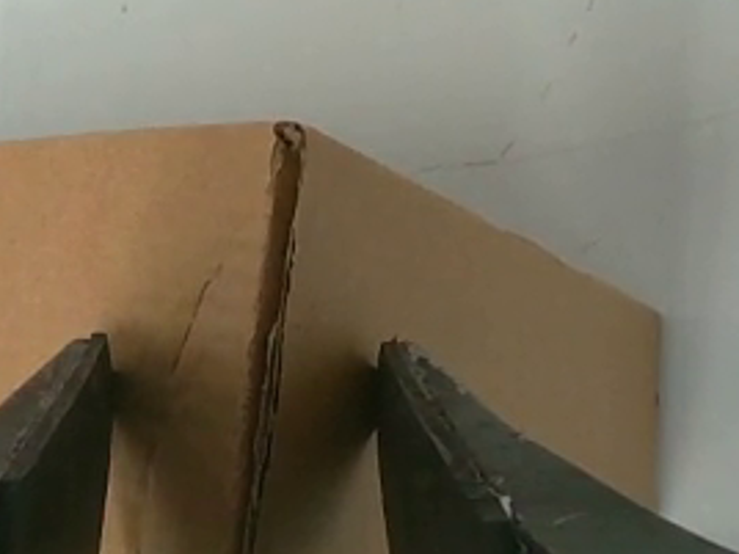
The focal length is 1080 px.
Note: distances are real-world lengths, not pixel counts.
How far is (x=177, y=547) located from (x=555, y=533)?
0.211 ft

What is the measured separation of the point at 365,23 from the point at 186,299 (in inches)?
8.77

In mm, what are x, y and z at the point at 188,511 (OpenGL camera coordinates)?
(-23, -29, -134)

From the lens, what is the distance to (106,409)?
135 mm

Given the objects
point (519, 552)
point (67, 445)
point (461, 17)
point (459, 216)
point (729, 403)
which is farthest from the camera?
point (461, 17)

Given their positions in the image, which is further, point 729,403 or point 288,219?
point 729,403

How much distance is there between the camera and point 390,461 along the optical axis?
0.135 metres

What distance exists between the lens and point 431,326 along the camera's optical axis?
173 millimetres

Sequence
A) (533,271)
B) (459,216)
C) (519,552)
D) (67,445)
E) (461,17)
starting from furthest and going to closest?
1. (461,17)
2. (533,271)
3. (459,216)
4. (67,445)
5. (519,552)

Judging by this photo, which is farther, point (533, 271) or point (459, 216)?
point (533, 271)

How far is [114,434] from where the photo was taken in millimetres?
143

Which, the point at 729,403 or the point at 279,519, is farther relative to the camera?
the point at 729,403

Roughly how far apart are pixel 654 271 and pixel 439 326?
0.137 meters

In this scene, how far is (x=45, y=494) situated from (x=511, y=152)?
9.35 inches

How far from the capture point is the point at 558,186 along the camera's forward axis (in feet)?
1.021

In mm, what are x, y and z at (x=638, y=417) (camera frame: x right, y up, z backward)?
(65, -34, -275)

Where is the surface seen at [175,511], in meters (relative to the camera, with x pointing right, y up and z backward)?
(-0.025, -0.029, -0.135)

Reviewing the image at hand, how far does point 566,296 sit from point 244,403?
111 millimetres

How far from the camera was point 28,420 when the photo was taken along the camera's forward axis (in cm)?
10.8

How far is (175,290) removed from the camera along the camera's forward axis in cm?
14.3

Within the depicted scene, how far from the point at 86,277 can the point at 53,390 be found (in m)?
0.036

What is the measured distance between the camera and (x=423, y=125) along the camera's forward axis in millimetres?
333

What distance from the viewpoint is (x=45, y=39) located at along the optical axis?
1.357ft
